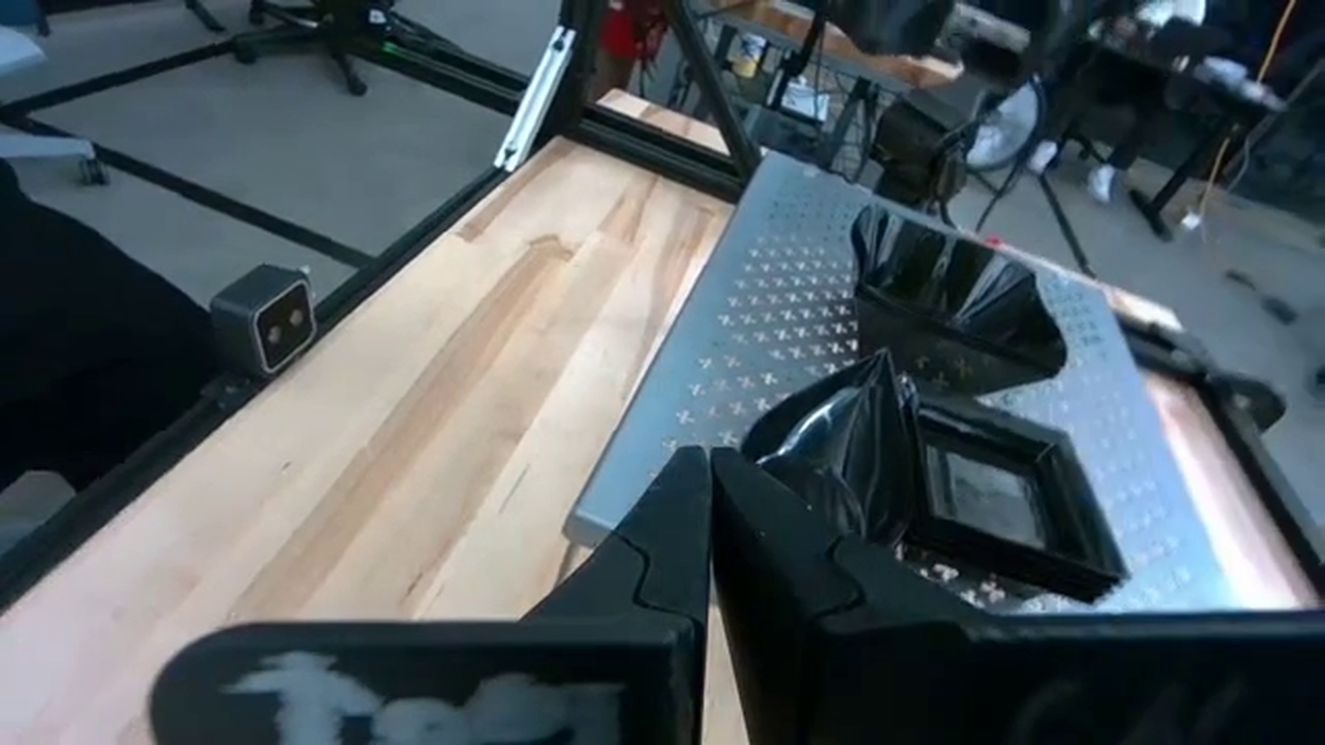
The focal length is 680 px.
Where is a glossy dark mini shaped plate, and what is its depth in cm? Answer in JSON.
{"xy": [949, 307], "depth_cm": 28.5}
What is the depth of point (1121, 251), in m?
3.469
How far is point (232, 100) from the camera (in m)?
2.278
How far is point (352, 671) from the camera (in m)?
0.034
